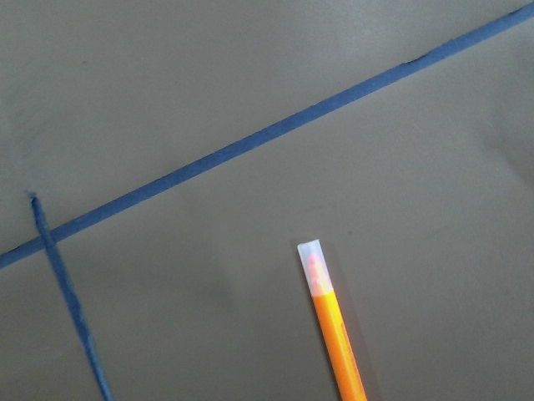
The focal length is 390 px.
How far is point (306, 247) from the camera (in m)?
0.277
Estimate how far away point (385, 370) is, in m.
0.271
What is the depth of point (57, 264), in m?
0.290
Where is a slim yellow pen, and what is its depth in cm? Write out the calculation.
Location: (318, 277)
Edge pixels: (320, 326), (342, 319)
Apparent size = √((342 − 320)² + (326 − 319)²) = 23 px
True size ≈ 1.6 cm
Distance from the camera = focal length × true size ÷ apparent size = 390 × 1.6 ÷ 23 = 27.1 cm
